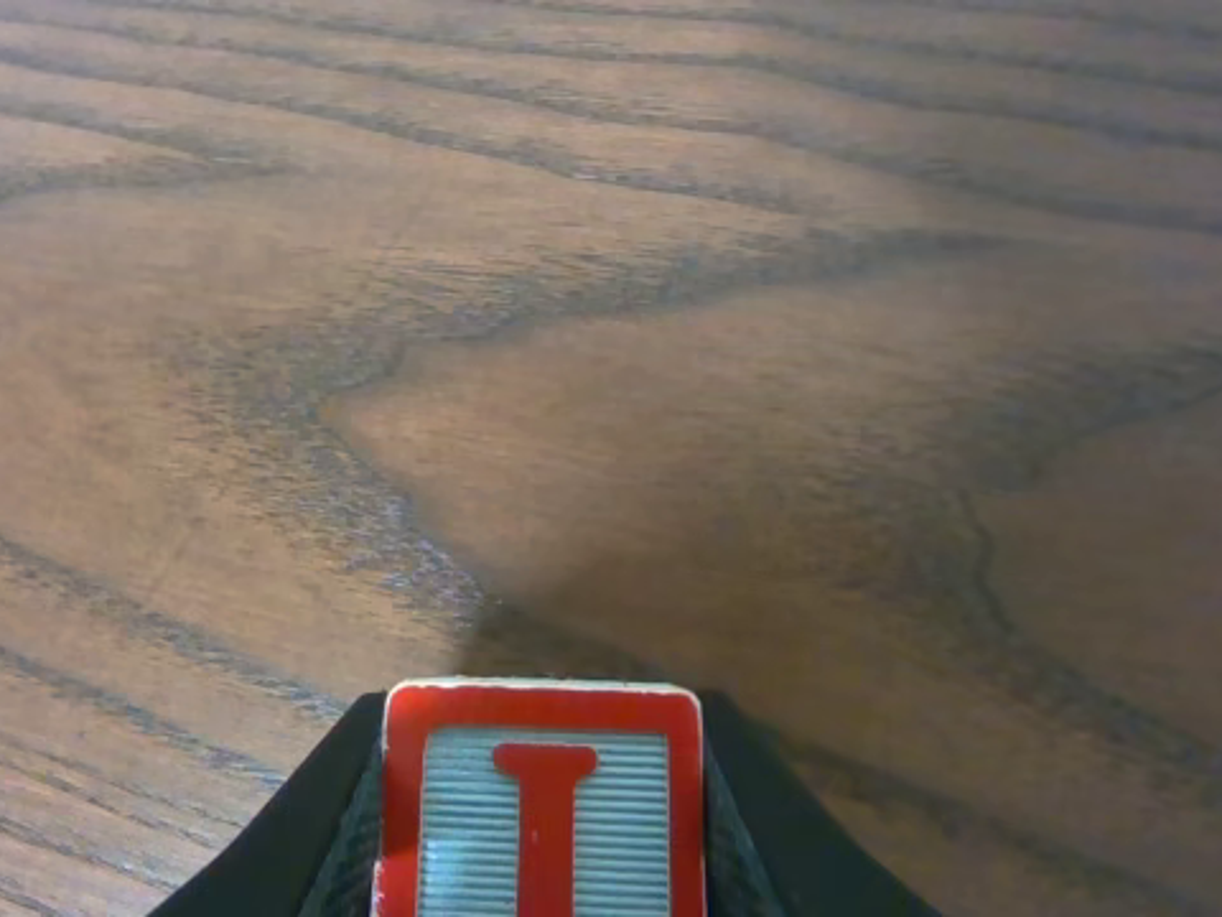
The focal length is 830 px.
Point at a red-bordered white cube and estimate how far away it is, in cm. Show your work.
Pixel: (543, 773)
Opposite edges: (385, 798), (701, 798)
Size in the image = 701 - 385 = 316 px
Physical size: about 2.9 cm
Depth = focal length * physical size / size in the image = 830 * 2.9 / 316 = 7.6 cm
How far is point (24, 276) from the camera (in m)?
0.142
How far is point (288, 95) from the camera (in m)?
0.142
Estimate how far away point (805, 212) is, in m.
0.120
